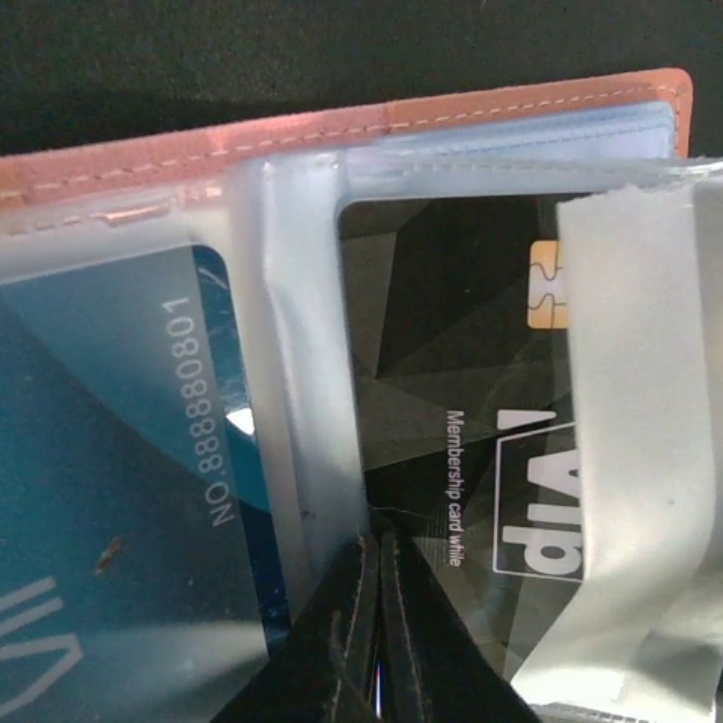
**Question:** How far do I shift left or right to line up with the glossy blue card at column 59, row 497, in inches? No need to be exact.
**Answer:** Probably 1 inch to the left.

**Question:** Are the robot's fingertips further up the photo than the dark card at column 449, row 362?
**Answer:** No.

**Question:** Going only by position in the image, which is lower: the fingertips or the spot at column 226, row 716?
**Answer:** The spot at column 226, row 716 is lower in the image.

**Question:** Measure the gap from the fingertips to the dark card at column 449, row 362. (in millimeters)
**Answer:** roughly 40 millimeters

